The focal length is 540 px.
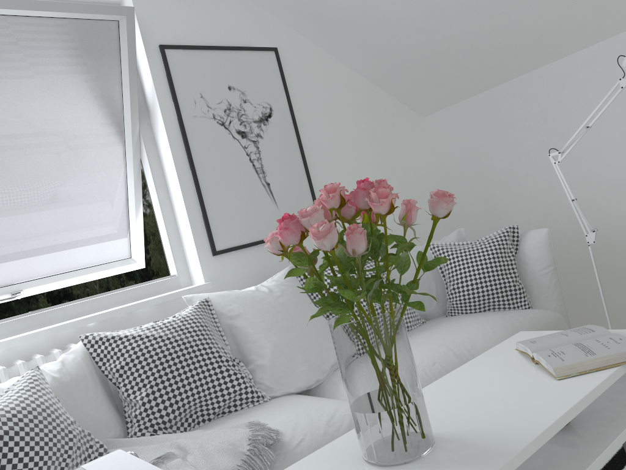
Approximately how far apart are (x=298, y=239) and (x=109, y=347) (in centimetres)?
116

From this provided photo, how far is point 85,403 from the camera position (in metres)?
1.80

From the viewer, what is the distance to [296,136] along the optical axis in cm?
310

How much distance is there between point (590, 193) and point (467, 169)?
81 centimetres

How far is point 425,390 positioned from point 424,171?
244 cm

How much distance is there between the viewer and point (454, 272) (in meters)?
2.65

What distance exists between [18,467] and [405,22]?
271cm

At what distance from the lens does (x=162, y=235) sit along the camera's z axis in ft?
8.99

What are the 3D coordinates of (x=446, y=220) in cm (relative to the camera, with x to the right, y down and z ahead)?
(94, -11, 381)

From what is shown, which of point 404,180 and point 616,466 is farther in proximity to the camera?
point 404,180

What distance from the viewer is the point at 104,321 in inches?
91.4

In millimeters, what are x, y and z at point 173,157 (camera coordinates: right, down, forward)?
(-678, -375, 2630)

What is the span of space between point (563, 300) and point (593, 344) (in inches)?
48.8

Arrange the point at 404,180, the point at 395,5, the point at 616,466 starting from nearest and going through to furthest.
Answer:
the point at 616,466
the point at 395,5
the point at 404,180

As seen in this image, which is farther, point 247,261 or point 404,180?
point 404,180

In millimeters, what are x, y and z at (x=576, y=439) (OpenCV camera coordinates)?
(639, 494, 1314)

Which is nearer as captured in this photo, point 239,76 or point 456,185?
point 239,76

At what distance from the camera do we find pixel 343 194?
1159 mm

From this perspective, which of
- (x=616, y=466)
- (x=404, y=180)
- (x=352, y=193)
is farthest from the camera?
(x=404, y=180)

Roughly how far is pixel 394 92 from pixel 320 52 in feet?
1.96

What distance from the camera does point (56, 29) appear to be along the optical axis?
7.66 ft

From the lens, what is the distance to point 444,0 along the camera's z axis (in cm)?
280

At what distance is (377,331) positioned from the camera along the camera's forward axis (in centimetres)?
110
